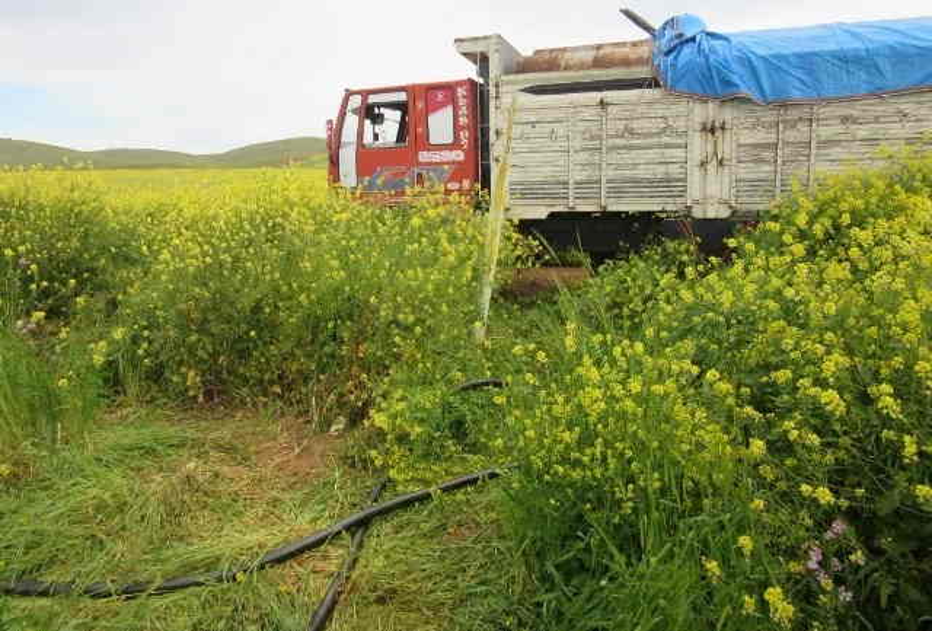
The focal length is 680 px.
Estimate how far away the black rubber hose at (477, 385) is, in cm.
372.9
